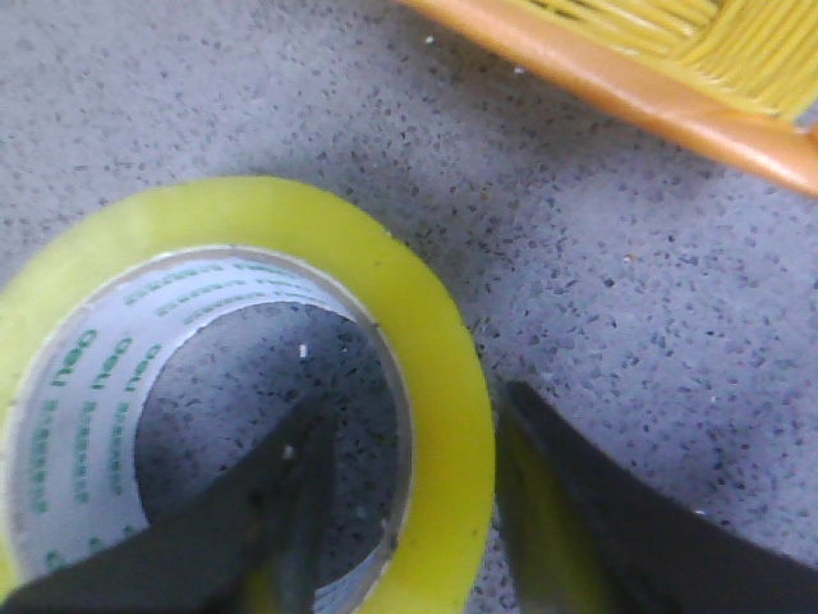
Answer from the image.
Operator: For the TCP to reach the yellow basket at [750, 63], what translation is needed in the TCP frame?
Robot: 6.7 cm right, 6.8 cm up and 3.3 cm forward to get there.
